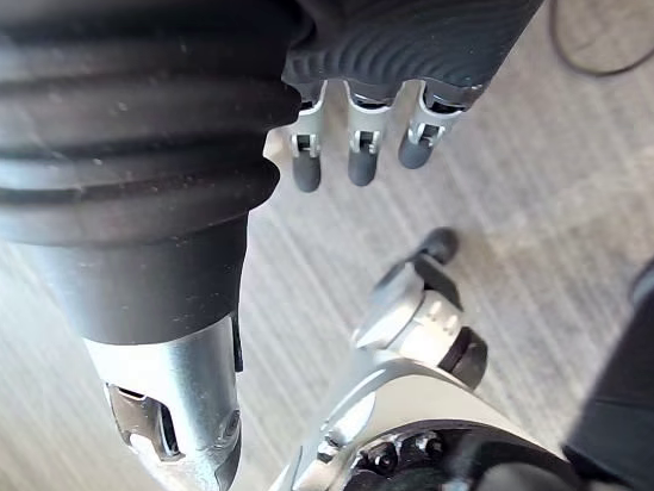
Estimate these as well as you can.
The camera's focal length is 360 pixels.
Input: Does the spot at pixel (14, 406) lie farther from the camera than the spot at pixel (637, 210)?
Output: yes
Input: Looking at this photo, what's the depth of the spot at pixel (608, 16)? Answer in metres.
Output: around 0.476 m
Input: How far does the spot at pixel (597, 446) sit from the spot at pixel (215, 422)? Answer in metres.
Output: around 0.123 m
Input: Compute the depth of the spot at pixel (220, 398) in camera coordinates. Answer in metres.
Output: around 0.082 m
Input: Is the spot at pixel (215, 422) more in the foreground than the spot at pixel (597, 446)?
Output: yes
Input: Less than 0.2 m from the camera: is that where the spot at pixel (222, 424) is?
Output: yes
